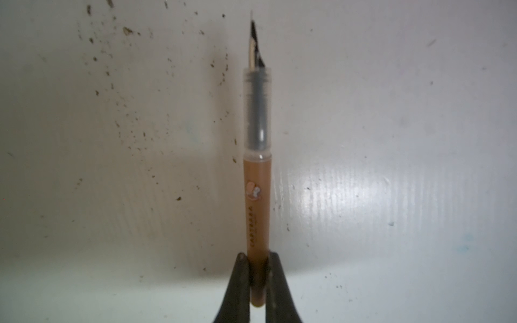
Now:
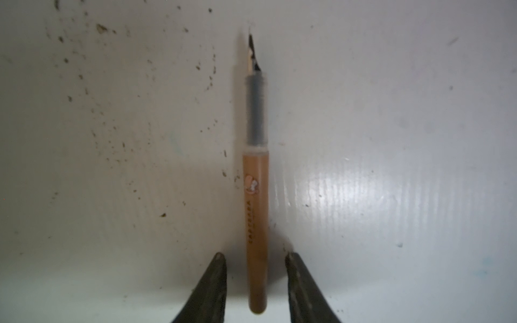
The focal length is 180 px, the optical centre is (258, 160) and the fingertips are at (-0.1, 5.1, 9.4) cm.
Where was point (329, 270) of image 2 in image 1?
[328, 247]
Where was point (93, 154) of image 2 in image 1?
[116, 143]
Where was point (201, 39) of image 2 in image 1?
[216, 41]
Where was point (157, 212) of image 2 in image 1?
[174, 196]
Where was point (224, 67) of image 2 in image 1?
[235, 65]
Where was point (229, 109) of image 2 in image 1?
[239, 102]
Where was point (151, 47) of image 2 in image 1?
[171, 47]
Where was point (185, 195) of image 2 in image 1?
[199, 180]
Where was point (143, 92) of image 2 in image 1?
[163, 87]
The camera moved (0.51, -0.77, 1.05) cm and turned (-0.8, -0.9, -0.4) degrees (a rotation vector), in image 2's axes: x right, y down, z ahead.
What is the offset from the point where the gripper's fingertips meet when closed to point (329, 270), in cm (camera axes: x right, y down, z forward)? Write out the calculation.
Match in image 1: (328, 247)
Lens distortion: small
With the camera's turn undone = (328, 247) rotated by (0.8, 0.9, 0.4) degrees = (330, 245)
Disparity in y = 245 - 270 = -25 px
Pixels from centre = 245 - 160 = 85 px
Depth = (focal length * move down - pixels from centre * move ahead) / disparity = (180 * (-0.77) - 85 * 1.05) / (-25) = (-138.6 - 89.25) / (-25) = -227.85 / (-25) = 9.1 cm
Right of the camera ≈ 3.6 cm
Down from the camera ≈ 5.2 cm
Offset = (right, down, depth) - fingertips = (3.6, 5.2, 9.1) - (-0.1, 5.1, 9.4) = (3.7, 0.1, -0.3) cm
Between the fingers? maybe
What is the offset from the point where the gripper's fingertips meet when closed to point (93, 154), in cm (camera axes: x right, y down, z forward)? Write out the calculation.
Match in image 1: (116, 143)
Lens distortion: small
With the camera's turn undone = (116, 143) rotated by (0.8, 0.9, 0.4) degrees = (120, 140)
Disparity in x = 120 - 93 = 27 px
Pixels from centre = 120 - 258 = -138 px
Depth = (focal length * move right - pixels from centre * move ahead) / disparity = (180 * 0.51 - (-138) * 1.05) / 27 = (91.8 - (-144.9)) / 27 = 236.7 / 27 = 8.8 cm
Right of the camera = (x - centre x) * depth / focal length = (93 - 258) * 8.8 / 180 = -8.1 cm
Down from the camera = (y - centre y) * depth / focal length = (154 - 160) * 8.8 / 180 = -0.3 cm
Offset = (right, down, depth) - fingertips = (-8.1, -0.3, 8.8) - (-0.1, 5.1, 9.4) = (-8.0, -5.4, -0.6) cm
Between the fingers? no
